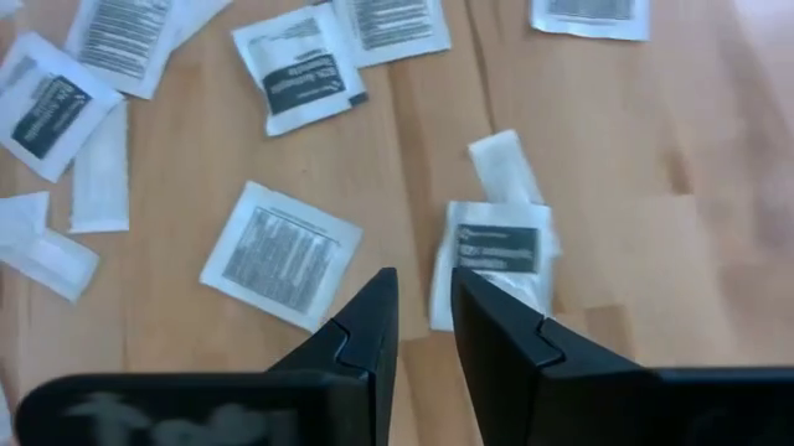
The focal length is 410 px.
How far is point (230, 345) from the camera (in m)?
0.173
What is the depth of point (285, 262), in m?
0.179
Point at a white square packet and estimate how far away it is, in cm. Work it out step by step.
Position in the image: (122, 32)
Endpoints: (75, 22), (170, 52)
Size in the image = √((170 - 75)² + (52 - 22)²) = 100 px
True size ≈ 5.0 cm
Distance = focal length × true size / size in the image = 410 × 5.0 / 100 = 20.5 cm
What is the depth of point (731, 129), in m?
0.190
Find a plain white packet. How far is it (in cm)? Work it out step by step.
Position in the image: (285, 248)
Endpoints: (223, 229), (339, 282)
Size in the image = √((339 - 223)² + (282 - 229)²) = 128 px
True size ≈ 5.7 cm
Distance = focal length × true size / size in the image = 410 × 5.7 / 128 = 18.3 cm
